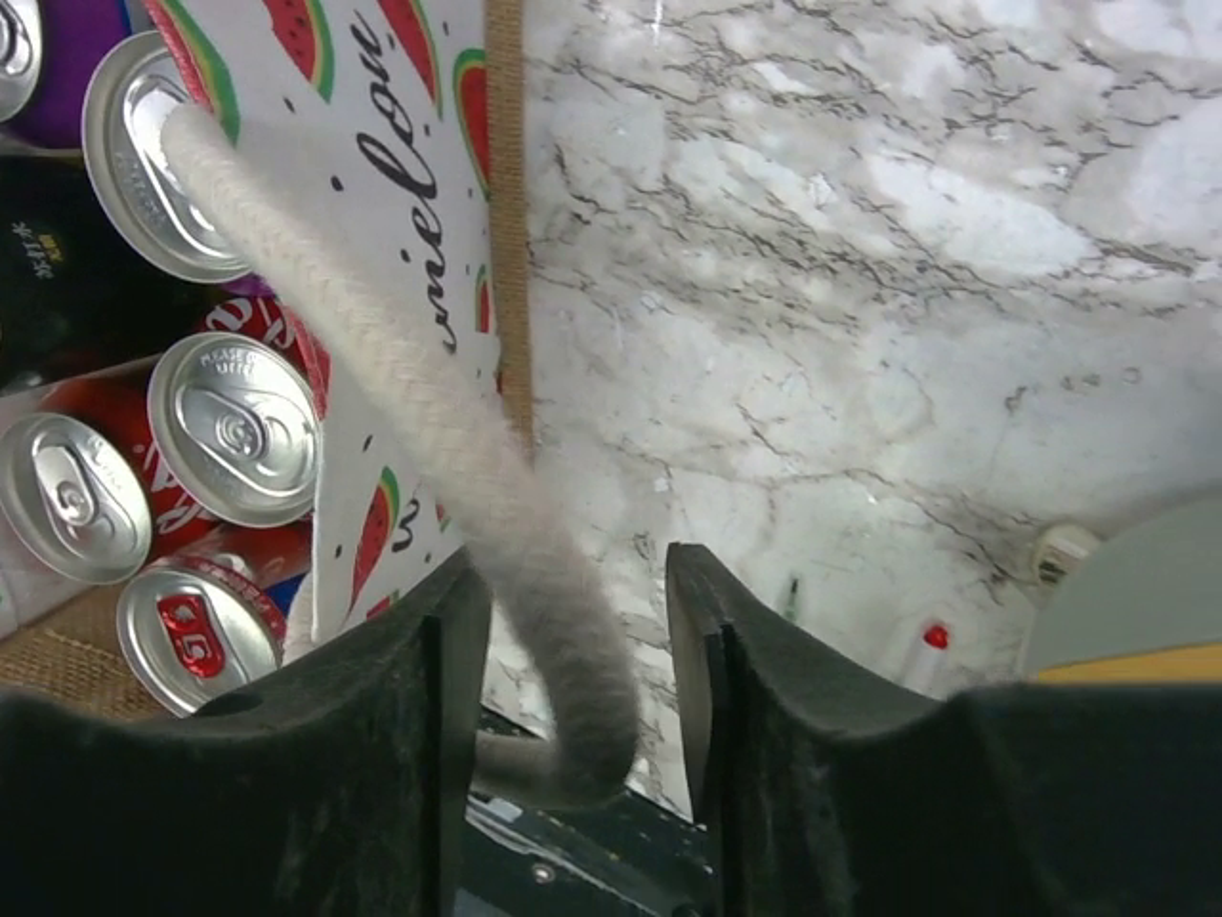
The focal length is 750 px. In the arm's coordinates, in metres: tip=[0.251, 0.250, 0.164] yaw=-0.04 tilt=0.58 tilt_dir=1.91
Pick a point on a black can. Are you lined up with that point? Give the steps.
Black can: at (86, 306)
Going straight down, the gripper lands at: (679, 381)
Offset right in the image ≈ -0.130 m
Offset up in the image ≈ 0.042 m
Image right, in the arm's axes = (cos(yaw), sin(yaw)) = (cos(-0.04), sin(-0.04)) = (0.999, -0.040)
Image up, in the arm's axes = (-sin(yaw), cos(yaw)) = (0.040, 0.999)
Move = offset right * image right + offset up * image up = -0.130 * (0.999, -0.040) + 0.042 * (0.040, 0.999) = (-0.128, 0.047) m
New position = tip + move = (0.251, 0.250) + (-0.128, 0.047) = (0.123, 0.297) m
Length of the move = sqrt((-0.128)^2 + 0.047^2) = 0.136 m
Lined up (within 0.02 m)? 0.136 >= 0.02, so no
